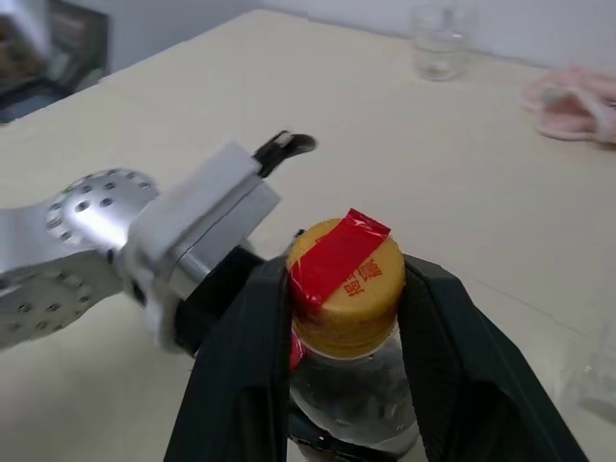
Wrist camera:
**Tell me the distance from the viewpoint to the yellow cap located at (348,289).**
about 8.7 centimeters

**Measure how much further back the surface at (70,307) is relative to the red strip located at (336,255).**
about 12.0 centimeters

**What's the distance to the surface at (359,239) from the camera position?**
about 8.8 centimeters

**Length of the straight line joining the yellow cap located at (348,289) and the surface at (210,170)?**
about 7.0 centimeters

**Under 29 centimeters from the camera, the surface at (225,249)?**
yes

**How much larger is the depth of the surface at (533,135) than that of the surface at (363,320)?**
about 34.2 centimeters

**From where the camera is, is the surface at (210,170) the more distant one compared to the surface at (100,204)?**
no

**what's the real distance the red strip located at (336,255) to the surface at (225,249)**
about 5.6 centimeters

